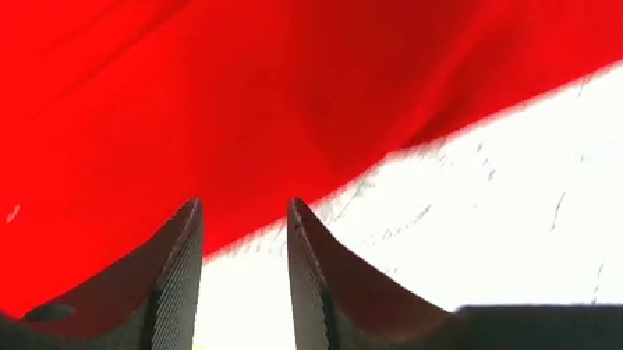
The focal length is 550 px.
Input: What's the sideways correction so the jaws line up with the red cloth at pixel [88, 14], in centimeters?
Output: left: 6.6
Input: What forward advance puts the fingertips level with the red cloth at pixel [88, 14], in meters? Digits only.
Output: 0.105
